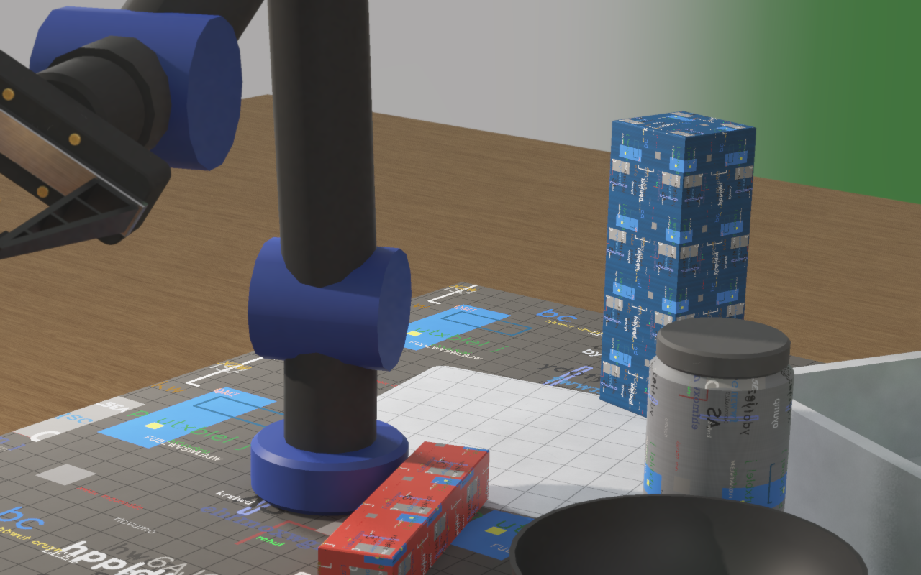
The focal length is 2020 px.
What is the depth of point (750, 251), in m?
5.48
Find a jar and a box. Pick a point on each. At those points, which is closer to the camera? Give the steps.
Jar: at (719, 411), depth ≈ 114.0 cm
Box: at (671, 238), depth ≈ 140.7 cm
Depths: 114.0 < 140.7
Closer: jar
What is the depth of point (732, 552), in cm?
112.5
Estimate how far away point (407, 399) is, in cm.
148.2
